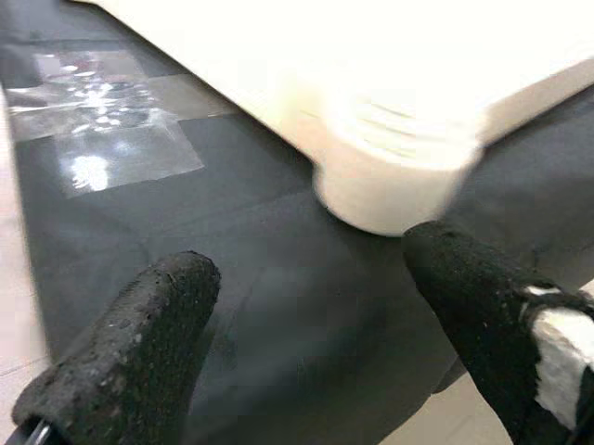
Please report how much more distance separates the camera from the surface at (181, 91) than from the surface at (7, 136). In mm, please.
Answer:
54
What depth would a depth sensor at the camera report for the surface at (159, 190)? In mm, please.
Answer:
159
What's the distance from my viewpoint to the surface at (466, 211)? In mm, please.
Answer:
159
